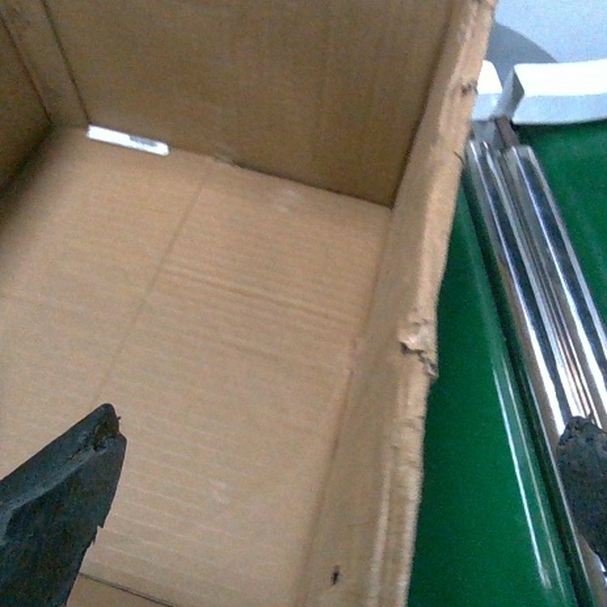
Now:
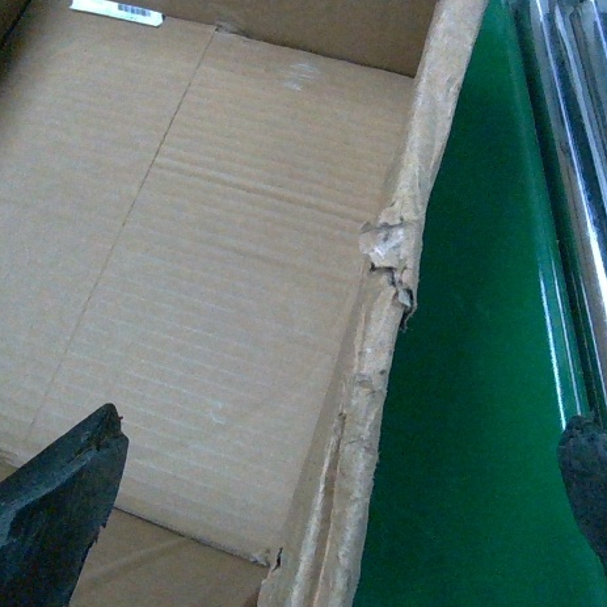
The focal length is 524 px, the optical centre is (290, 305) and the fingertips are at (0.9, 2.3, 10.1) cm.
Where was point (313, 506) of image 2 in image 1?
[379, 510]
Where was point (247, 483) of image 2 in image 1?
[248, 558]
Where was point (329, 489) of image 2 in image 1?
[390, 498]
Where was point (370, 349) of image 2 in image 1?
[411, 402]
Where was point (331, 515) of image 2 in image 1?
[392, 516]
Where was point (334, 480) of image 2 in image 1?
[393, 492]
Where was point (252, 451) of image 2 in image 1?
[253, 528]
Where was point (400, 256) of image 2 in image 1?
[427, 343]
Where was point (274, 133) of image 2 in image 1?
[266, 246]
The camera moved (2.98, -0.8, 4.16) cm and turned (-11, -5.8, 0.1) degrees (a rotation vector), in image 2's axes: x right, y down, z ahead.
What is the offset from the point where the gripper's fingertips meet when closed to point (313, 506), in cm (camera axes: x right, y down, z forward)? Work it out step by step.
In image 1: (379, 510)
Lens distortion: small
With the camera's turn undone = (379, 510) rotated by (11, 5.8, -0.1) degrees = (429, 404)
Disparity in x = 429 - 313 = 116 px
Pixels from centre = 429 - 290 = 139 px
Depth = (focal length × move right - pixels from centre × move ahead) / disparity = (524 × 2.98 - 139 × 4.16) / 116 = (1561.52 - 578.24) / 116 = 983.28 / 116 = 8.5 cm
Right of the camera = (x - centre x) × depth / focal length = (313 - 290) × 8.5 / 524 = 0.4 cm
Down from the camera = (y - centre y) × depth / focal length = (506 - 305) × 8.5 / 524 = 3.3 cm
Offset = (right, down, depth) - fingertips = (0.4, 3.3, 8.5) - (0.9, 2.3, 10.1) = (-0.5, 1.0, -1.6) cm
Between the fingers? yes
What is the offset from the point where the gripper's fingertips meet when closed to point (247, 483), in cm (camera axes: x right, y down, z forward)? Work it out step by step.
In image 1: (248, 558)
Lens distortion: small
With the camera's turn undone = (248, 558) rotated by (11, 5.8, -0.1) degrees = (303, 443)
Disparity in x = 303 - 247 = 56 px
Pixels from centre = 303 - 290 = 13 px
Depth = (focal length × move right - pixels from centre × move ahead) / disparity = (524 × 2.98 - 13 × 4.16) / 56 = (1561.52 - 54.08) / 56 = 1507.44 / 56 = 26.9 cm
Right of the camera = (x - centre x) × depth / focal length = (247 - 290) × 26.9 / 524 = -2.2 cm
Down from the camera = (y - centre y) × depth / focal length = (483 - 305) × 26.9 / 524 = 9.1 cm
Offset = (right, down, depth) - fingertips = (-2.2, 9.1, 26.9) - (0.9, 2.3, 10.1) = (-3.1, 6.8, 16.8) cm
Between the fingers? no
